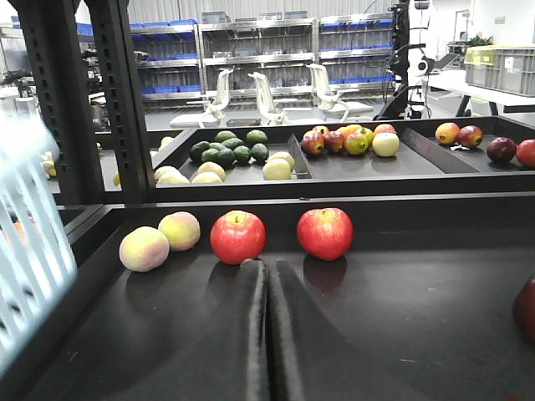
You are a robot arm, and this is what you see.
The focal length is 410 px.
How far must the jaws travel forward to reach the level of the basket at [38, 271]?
0.208 m

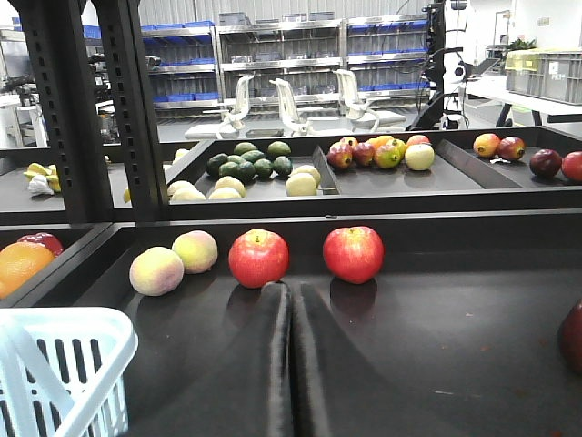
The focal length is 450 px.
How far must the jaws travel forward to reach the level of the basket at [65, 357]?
0.234 m

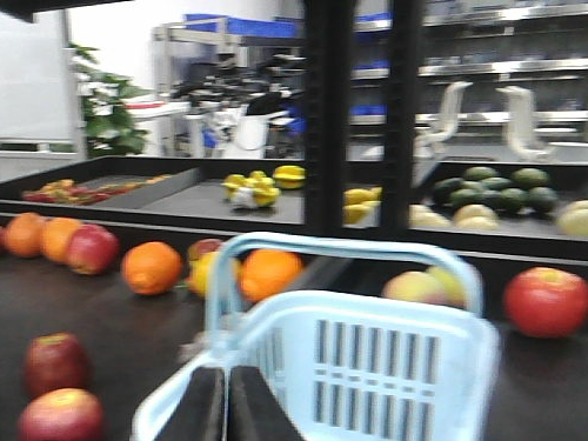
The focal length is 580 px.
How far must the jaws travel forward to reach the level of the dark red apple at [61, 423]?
0.340 m

